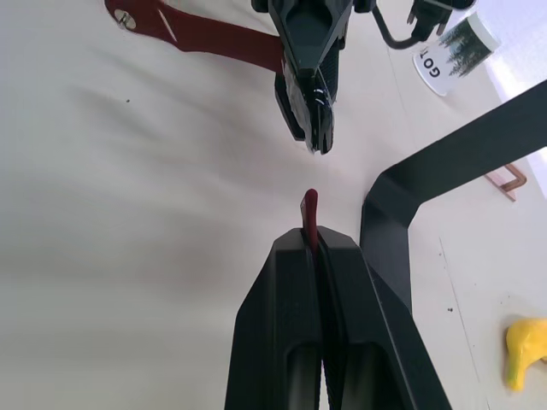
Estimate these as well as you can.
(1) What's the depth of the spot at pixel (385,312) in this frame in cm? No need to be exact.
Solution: roughly 6 centimeters
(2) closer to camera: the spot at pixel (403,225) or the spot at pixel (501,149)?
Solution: the spot at pixel (501,149)
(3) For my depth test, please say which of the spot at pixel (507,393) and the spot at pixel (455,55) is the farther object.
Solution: the spot at pixel (455,55)
